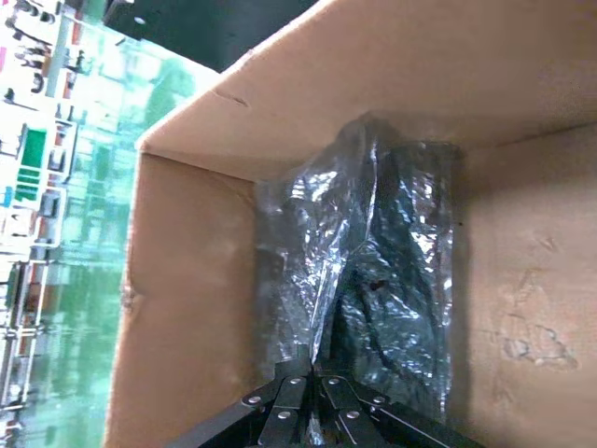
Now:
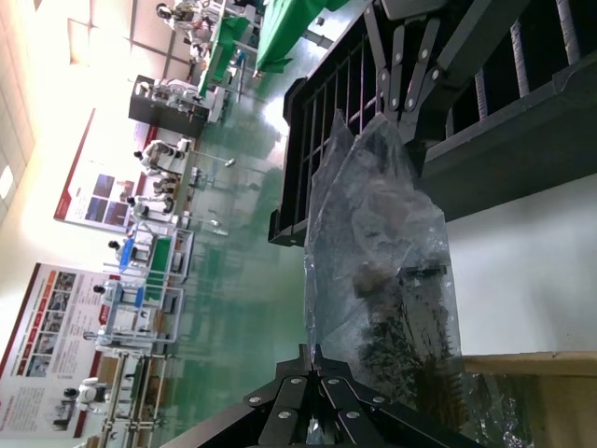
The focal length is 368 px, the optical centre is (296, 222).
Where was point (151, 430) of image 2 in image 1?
[34, 337]
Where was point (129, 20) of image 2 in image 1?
out of view
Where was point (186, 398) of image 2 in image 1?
[73, 304]
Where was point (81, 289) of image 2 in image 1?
out of view
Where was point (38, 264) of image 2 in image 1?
out of view
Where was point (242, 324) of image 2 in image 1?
hidden
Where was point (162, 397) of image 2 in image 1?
[45, 304]
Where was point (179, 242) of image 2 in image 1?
[60, 136]
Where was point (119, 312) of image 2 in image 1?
out of view
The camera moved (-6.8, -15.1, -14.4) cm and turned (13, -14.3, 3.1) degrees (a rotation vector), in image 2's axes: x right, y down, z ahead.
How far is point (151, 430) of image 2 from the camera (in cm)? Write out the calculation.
Same point in image 1: (34, 337)
Lens distortion: small
With the camera's turn undone = (34, 337) rotated by (-13, 14.3, -3.1) degrees = (144, 426)
Shift in x = 144 - 151 = -7 px, too small to triangulate
Estimated depth ≈ 570.1 cm
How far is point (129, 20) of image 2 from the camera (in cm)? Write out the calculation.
Same point in image 1: out of view, so can't triangulate
Estimated depth ≈ 715.1 cm
